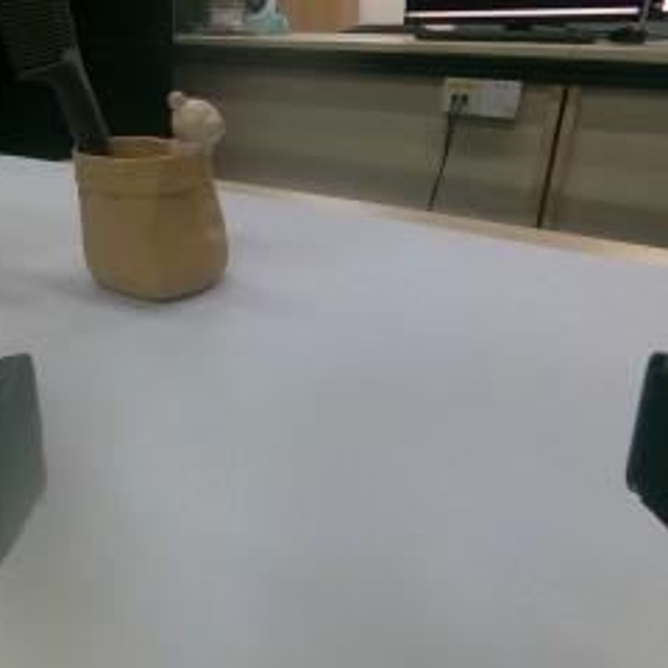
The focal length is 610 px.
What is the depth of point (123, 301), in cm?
33.9
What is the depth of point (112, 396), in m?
0.259
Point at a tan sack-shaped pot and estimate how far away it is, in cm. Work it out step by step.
Location: (151, 218)
Opposite edges: (81, 224), (219, 210)
Apparent size = sqrt((219 - 81)^2 + (224 - 210)^2) = 139 px
Actual size ≈ 7.8 cm
Distance from the camera = focal length * actual size / apparent size = 610 * 7.8 / 139 = 34.2 cm
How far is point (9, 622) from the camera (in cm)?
16.3
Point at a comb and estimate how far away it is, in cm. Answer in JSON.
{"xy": [40, 57], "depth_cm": 28.1}
